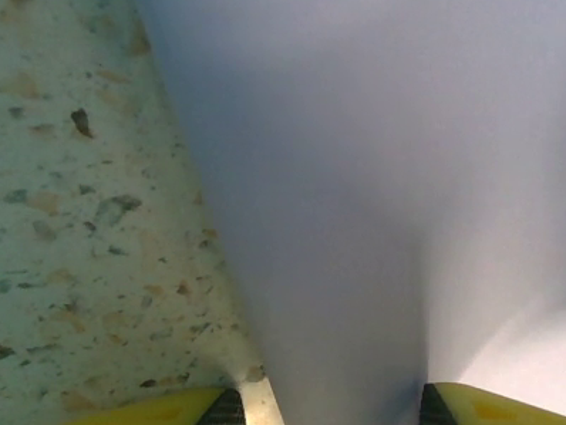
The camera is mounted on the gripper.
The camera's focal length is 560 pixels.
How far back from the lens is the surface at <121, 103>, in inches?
Roughly 2.7 inches.
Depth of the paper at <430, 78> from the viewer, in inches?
Roughly 3.2 inches from the viewpoint.
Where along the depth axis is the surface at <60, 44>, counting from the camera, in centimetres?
Its depth is about 6.5 centimetres.
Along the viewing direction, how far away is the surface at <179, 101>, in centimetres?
Roughly 7.2 centimetres.
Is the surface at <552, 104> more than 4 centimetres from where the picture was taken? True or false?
true
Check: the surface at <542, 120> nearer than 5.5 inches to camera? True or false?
true
